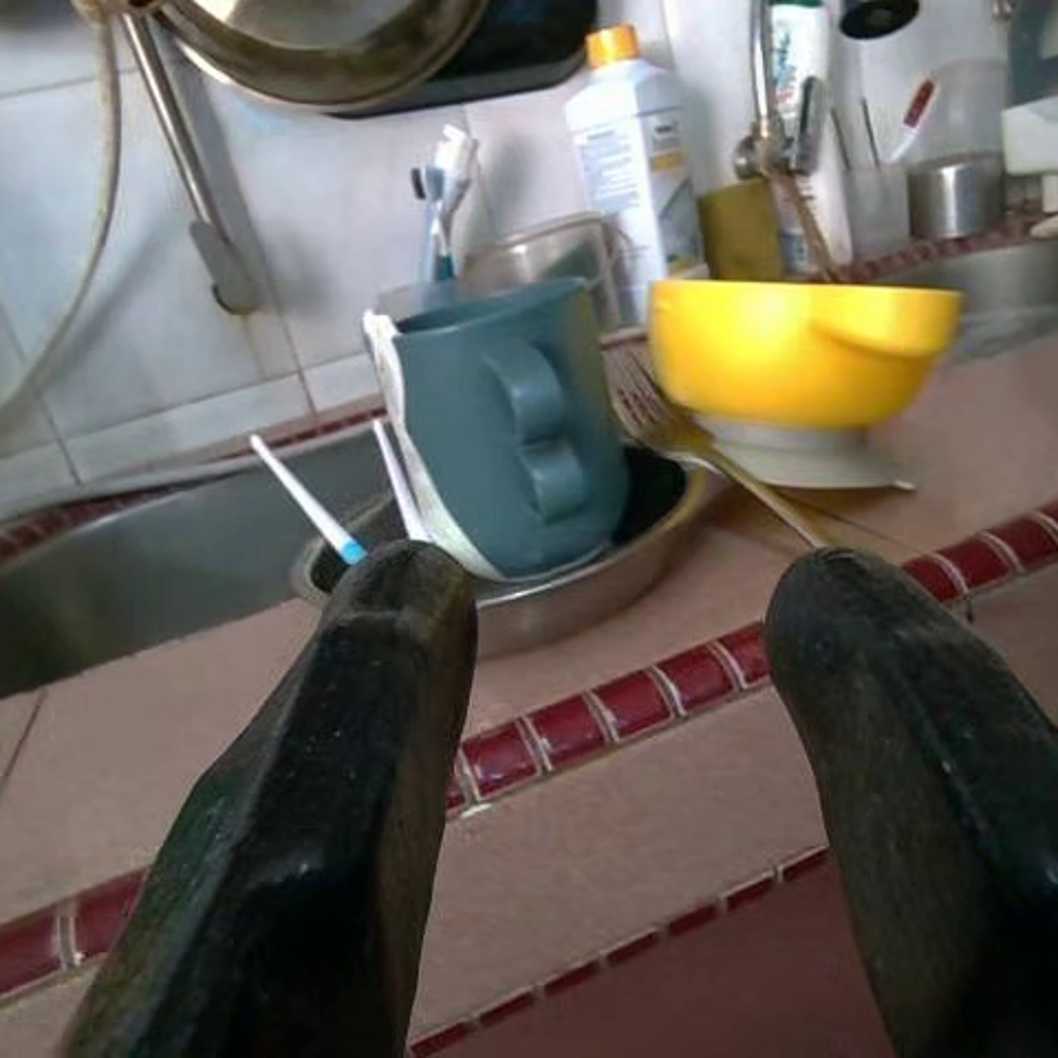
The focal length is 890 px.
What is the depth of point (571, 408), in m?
0.288
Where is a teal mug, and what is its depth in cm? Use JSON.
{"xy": [494, 386], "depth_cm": 27.9}
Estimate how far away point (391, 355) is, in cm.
28.8
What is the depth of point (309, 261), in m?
0.706
